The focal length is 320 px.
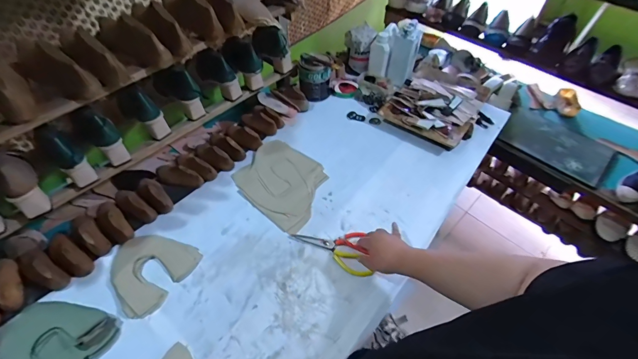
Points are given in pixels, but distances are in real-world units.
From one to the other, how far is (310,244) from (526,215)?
3.979 ft

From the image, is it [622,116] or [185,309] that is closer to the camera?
[185,309]

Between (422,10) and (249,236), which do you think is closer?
(249,236)

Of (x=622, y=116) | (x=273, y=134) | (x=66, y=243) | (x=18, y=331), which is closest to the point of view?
(x=18, y=331)

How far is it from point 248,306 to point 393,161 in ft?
1.904

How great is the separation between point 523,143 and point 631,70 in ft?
1.141

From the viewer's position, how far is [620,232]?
113.2 cm

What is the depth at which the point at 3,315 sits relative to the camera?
65.4 centimetres

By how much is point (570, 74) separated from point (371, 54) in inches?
25.92

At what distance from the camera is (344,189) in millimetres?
874

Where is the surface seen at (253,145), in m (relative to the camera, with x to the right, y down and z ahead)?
(-0.197, -0.103, 0.949)

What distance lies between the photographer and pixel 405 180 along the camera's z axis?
34.15 inches

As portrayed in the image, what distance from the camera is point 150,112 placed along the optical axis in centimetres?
79.7

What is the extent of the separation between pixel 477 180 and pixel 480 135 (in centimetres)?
56.4

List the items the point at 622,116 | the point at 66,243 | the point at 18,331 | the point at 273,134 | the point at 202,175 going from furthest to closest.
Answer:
1. the point at 622,116
2. the point at 273,134
3. the point at 202,175
4. the point at 66,243
5. the point at 18,331

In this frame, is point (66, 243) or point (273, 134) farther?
point (273, 134)

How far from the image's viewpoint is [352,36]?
1.115 meters

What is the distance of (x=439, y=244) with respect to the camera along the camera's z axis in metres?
1.571

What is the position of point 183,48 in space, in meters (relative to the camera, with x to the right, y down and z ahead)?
(-0.299, -0.289, 0.697)

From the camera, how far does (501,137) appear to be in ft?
3.930

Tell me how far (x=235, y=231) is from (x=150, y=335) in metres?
0.270

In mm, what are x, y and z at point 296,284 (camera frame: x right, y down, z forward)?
(-49, 233, 698)

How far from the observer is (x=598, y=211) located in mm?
1182
